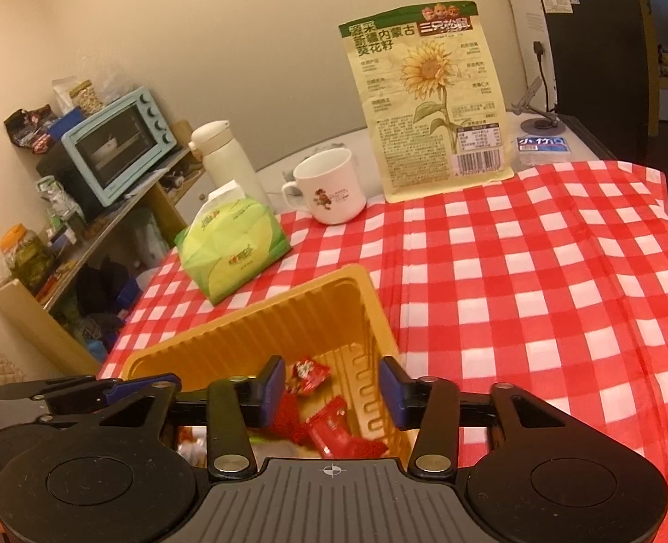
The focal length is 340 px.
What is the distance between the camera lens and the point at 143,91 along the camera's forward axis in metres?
1.04

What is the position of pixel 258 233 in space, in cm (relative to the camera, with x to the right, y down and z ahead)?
(-9.5, -4.8, 42.6)

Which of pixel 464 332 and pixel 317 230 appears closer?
pixel 464 332

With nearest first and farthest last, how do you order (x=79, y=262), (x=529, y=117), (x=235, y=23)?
(x=529, y=117) < (x=79, y=262) < (x=235, y=23)

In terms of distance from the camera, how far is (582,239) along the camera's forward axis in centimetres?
29.9

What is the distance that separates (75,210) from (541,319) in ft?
4.07

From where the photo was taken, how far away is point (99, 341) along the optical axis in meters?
0.85

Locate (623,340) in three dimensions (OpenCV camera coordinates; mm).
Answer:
(242, 55, 207)

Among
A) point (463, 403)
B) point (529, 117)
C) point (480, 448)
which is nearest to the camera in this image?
point (463, 403)

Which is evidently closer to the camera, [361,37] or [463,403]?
[463,403]

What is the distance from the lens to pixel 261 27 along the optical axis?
2.965ft

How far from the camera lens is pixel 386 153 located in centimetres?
44.5

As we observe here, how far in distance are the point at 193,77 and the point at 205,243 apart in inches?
39.44

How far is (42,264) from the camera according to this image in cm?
78.6

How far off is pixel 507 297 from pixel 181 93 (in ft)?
4.29

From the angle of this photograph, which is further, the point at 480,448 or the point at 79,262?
the point at 79,262

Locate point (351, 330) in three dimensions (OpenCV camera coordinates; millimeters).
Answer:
(16, 53, 306)

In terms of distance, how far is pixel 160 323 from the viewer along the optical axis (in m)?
0.46

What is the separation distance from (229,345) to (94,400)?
0.15 metres

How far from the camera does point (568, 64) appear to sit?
54.6 cm

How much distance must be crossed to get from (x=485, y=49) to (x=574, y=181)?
21.1 centimetres

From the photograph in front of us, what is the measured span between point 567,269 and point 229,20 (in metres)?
1.19

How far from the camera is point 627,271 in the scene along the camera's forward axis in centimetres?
25.0
